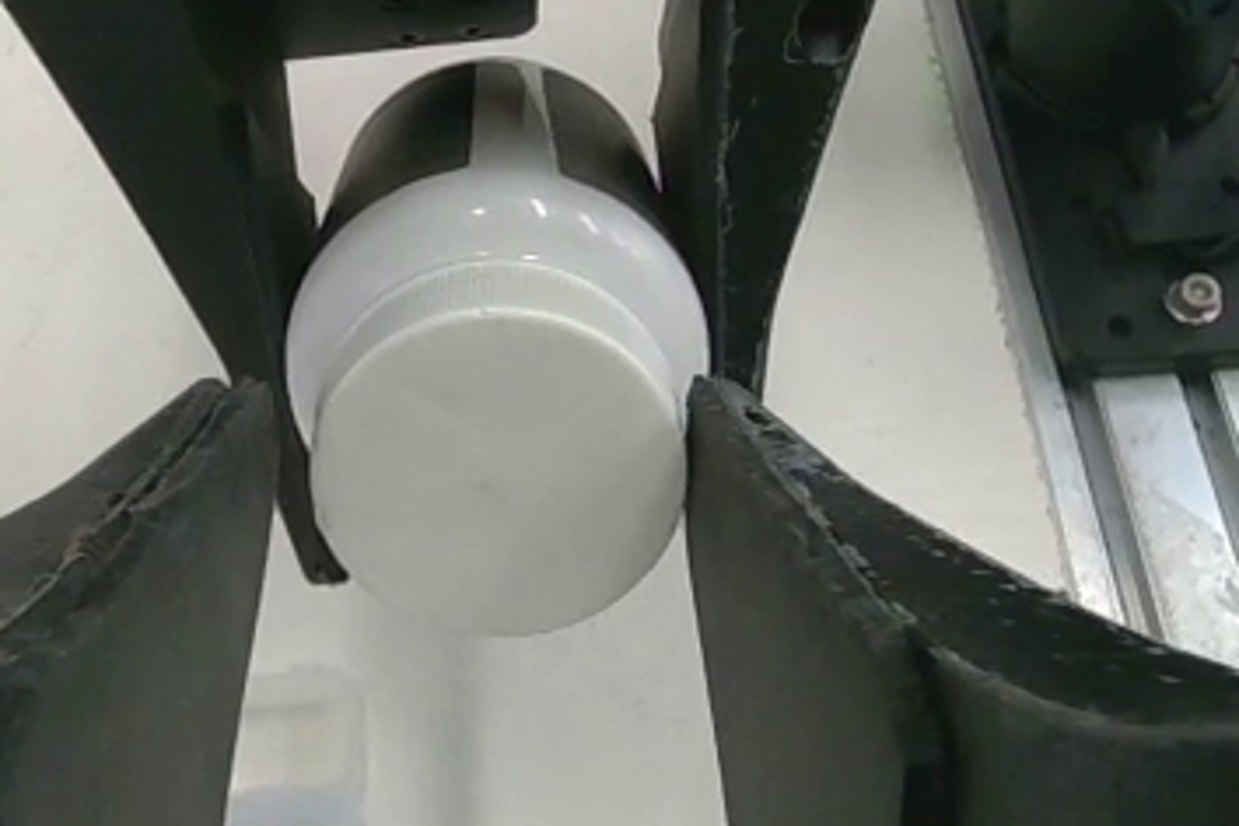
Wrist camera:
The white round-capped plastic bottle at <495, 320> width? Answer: Approximately 4.5 centimetres
